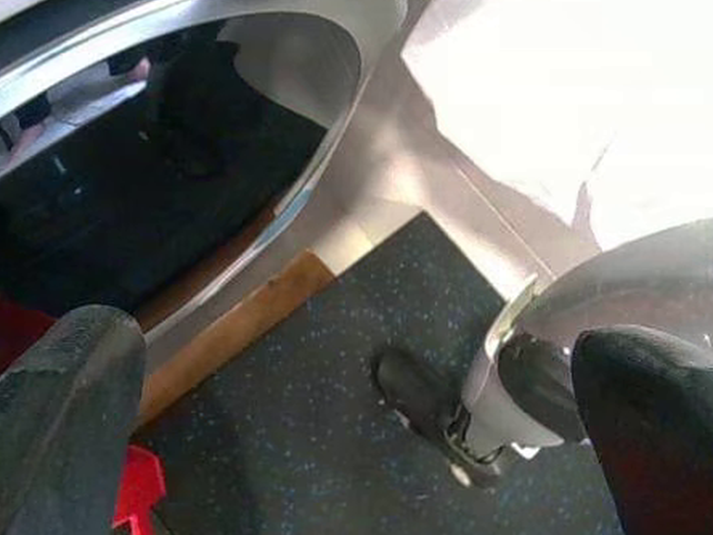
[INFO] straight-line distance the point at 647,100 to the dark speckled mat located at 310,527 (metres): 0.518
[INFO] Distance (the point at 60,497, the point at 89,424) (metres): 0.010
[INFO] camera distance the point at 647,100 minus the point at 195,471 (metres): -0.275
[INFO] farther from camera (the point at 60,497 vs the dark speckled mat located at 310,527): dark speckled mat located at 310,527
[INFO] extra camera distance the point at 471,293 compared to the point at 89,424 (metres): 0.767
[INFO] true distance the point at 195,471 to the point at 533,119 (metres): 0.484
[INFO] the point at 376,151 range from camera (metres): 0.843
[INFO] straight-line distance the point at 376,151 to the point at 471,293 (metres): 0.217
